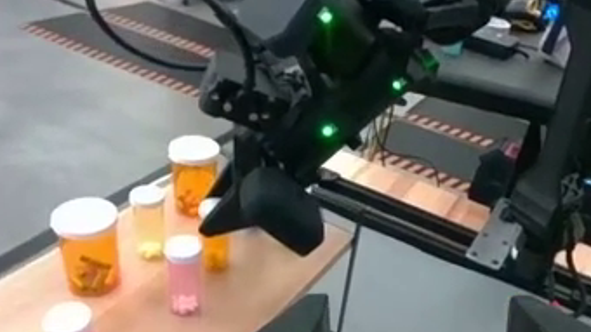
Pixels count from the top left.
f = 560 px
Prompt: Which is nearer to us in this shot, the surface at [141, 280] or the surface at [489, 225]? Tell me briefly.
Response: The surface at [141, 280] is nearer.

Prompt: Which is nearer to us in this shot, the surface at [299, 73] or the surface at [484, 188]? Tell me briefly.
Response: The surface at [299, 73] is nearer.

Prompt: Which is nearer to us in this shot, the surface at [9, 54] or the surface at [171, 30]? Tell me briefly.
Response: The surface at [9, 54] is nearer.

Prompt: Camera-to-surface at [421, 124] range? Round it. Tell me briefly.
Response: Looks like 3.0 m.

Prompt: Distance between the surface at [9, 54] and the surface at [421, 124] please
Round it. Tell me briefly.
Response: Around 2.3 m.

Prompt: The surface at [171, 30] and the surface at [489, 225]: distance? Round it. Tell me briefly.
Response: Looks like 3.4 m.

